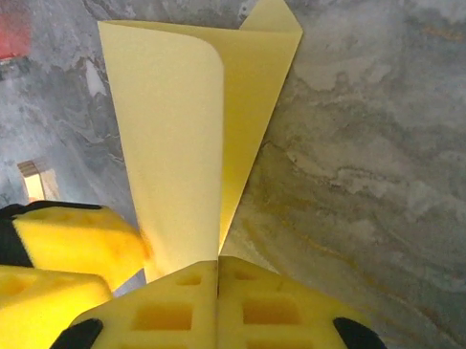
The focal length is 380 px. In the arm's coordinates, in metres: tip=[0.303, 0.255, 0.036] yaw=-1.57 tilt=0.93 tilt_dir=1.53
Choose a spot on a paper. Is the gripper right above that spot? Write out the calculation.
Paper: at (184, 104)
Spot straight below the gripper: (275, 244)
Error right in the picture ≈ -0.032 m
Error up in the picture ≈ 0.035 m
Picture right, in the arm's axes = (cos(yaw), sin(yaw)) = (cos(-1.57), sin(-1.57)) = (0.001, -1.000)
Picture up, in the arm's axes = (-sin(yaw), cos(yaw)) = (1.000, 0.001)
Move = error right × picture right + error up × picture up = -0.032 × (0.001, -1.000) + 0.035 × (1.000, 0.001) = (0.035, 0.032) m
Target = tip + move = (0.303, 0.255) + (0.035, 0.032) = (0.338, 0.287) m
Length of the move = √(0.035² + 0.032²) = 0.047 m
Lined up (within 0.02 m)? 0.047 ≥ 0.02, so no
